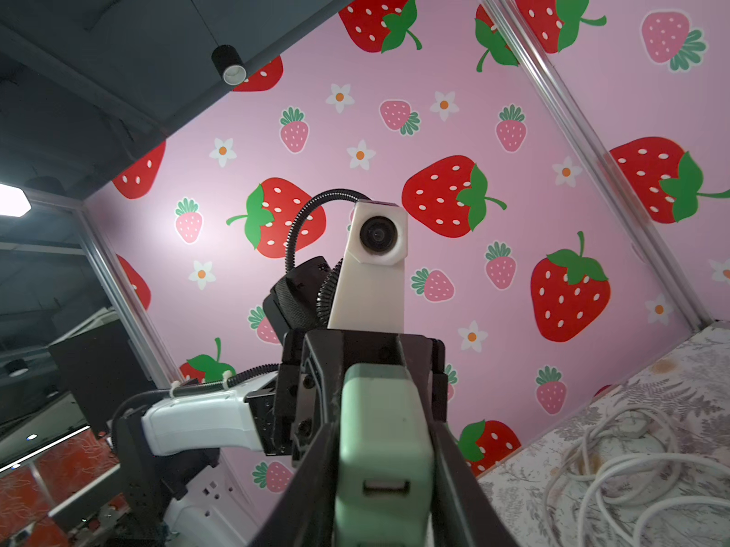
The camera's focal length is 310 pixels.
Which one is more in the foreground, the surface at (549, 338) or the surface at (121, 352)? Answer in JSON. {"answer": "surface at (549, 338)"}
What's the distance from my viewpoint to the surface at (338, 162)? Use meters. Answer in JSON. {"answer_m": 0.689}
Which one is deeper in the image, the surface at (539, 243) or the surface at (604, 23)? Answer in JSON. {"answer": "surface at (539, 243)"}
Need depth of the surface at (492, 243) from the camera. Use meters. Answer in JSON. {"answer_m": 0.653}
